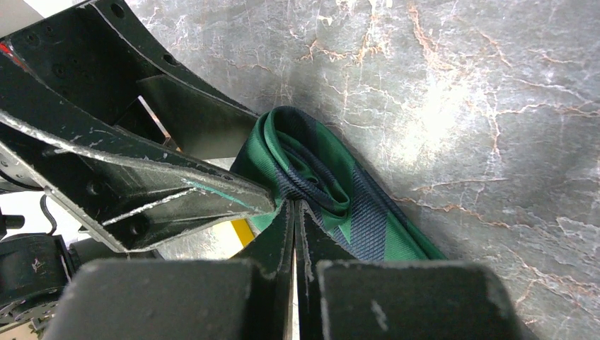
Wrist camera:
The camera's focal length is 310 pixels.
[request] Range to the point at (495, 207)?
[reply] Measured from the camera, the point at (495, 207) is 11.6 centimetres away.
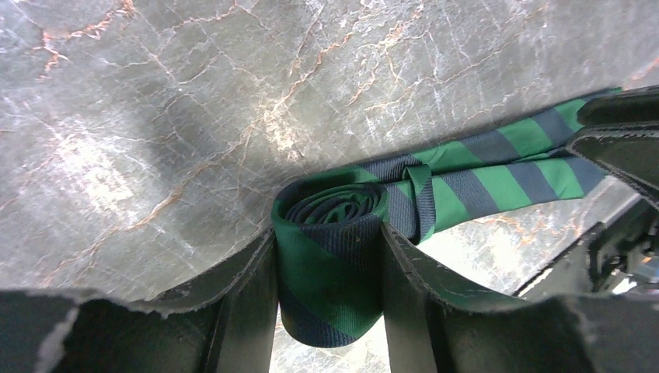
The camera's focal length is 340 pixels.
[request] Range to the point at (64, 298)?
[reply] Measured from the camera, the point at (64, 298) is 3.4 centimetres away.
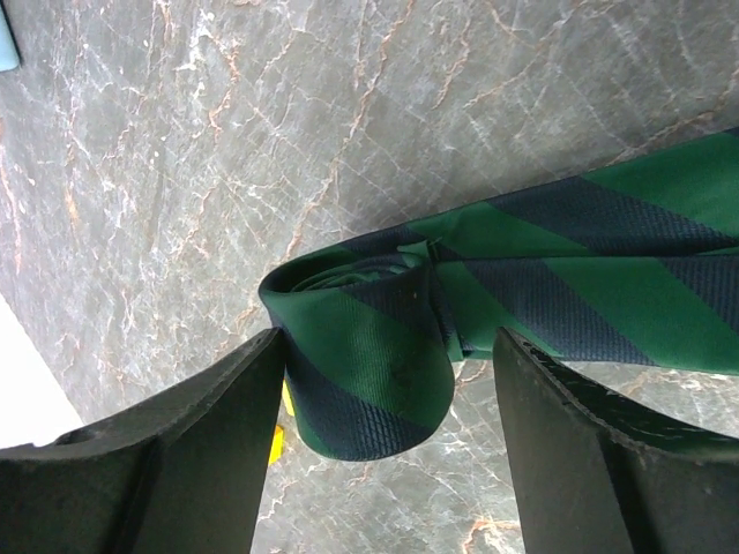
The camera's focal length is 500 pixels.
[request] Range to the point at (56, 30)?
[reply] Measured from the camera, the point at (56, 30) is 29.3 centimetres away.
